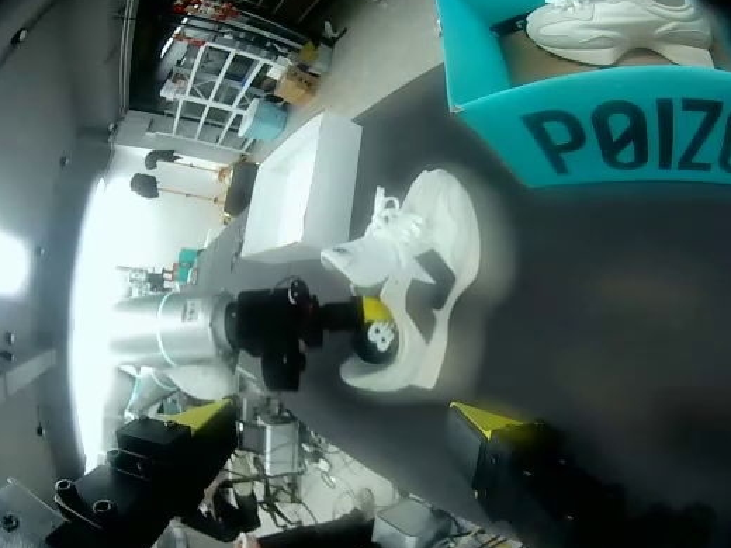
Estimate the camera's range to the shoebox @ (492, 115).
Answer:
20.0 centimeters
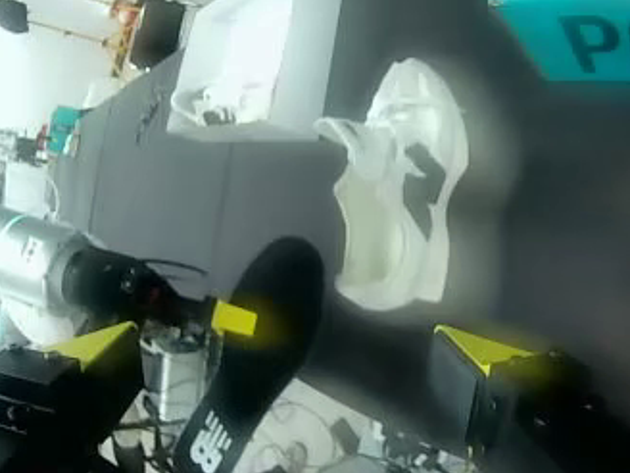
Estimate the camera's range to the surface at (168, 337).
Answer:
220.3 centimeters
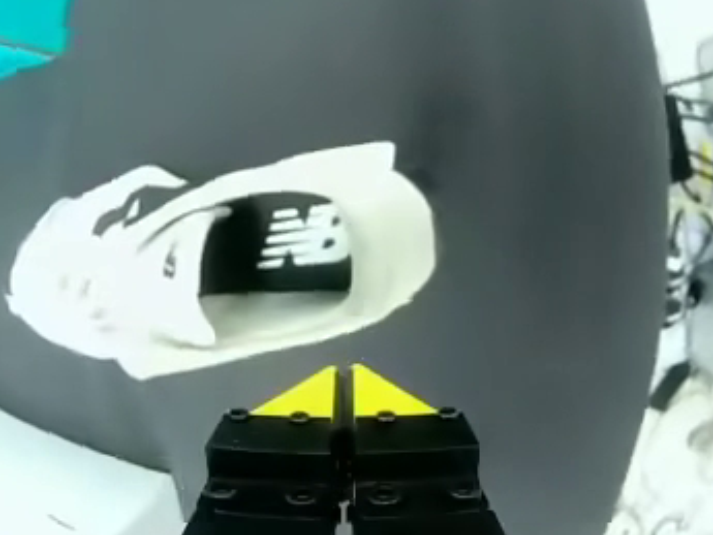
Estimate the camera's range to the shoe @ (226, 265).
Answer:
23.0 centimeters
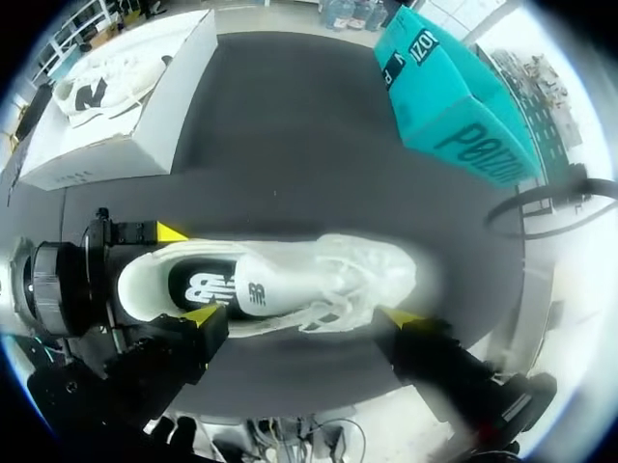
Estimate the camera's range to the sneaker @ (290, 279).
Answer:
15.2 centimeters
